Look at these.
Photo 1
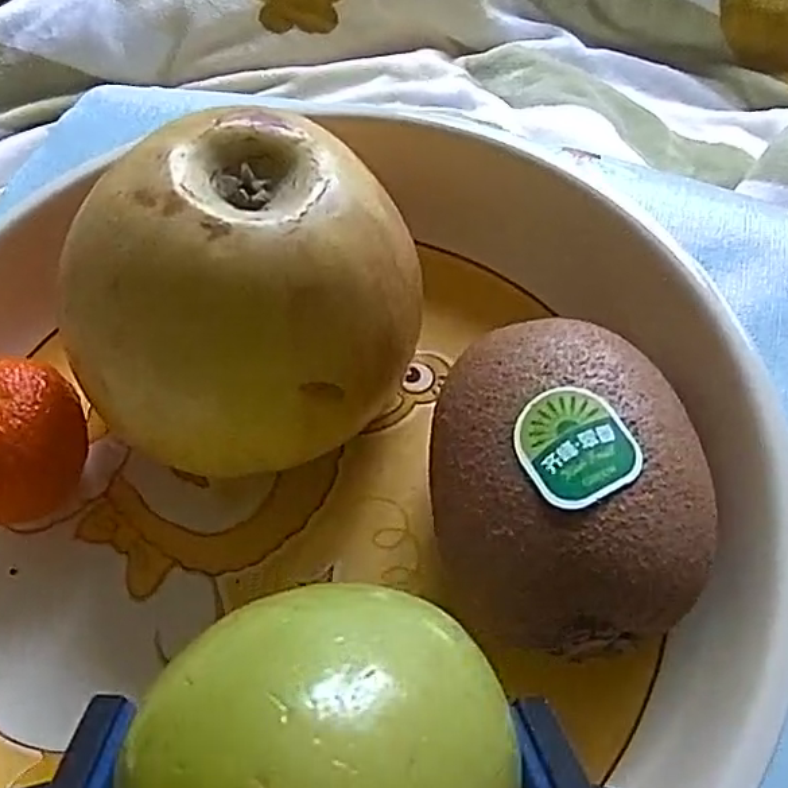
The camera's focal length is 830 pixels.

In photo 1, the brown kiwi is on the right.
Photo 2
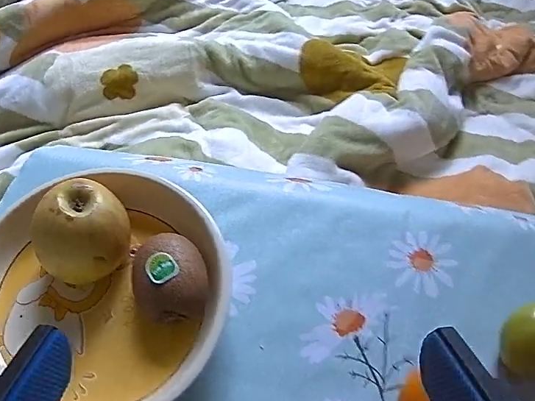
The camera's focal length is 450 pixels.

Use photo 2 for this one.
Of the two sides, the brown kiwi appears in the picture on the left.
